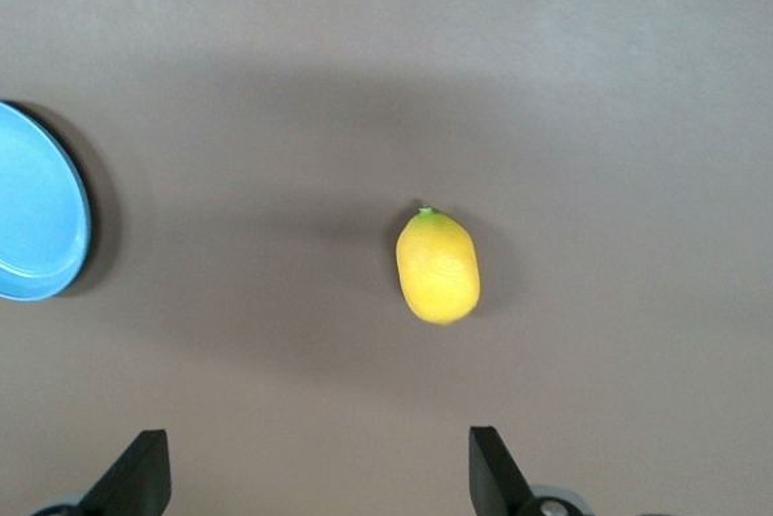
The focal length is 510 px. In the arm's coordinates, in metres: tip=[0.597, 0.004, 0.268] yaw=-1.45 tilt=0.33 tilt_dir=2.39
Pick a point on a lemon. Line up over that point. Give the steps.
Lemon: pixel (439, 268)
Going straight down, the gripper lands at: (411, 241)
Error right in the picture ≈ 0.020 m
Error up in the picture ≈ -0.017 m
Picture right, in the arm's axes = (cos(yaw), sin(yaw)) = (cos(-1.45), sin(-1.45)) = (0.121, -0.993)
Picture up, in the arm's axes = (-sin(yaw), cos(yaw)) = (0.993, 0.121)
Move = error right * picture right + error up * picture up = 0.020 * (0.121, -0.993) + (-0.017) * (0.993, 0.121) = (-0.014, -0.022) m
Goal = tip + move = (0.597, 0.004) + (-0.014, -0.022) = (0.583, -0.018) m
Distance to move = sqrt((-0.014)^2 + (-0.022)^2) = 0.026 m
Lined up before moving (within 0.02 m)? 0.026 >= 0.02, so no
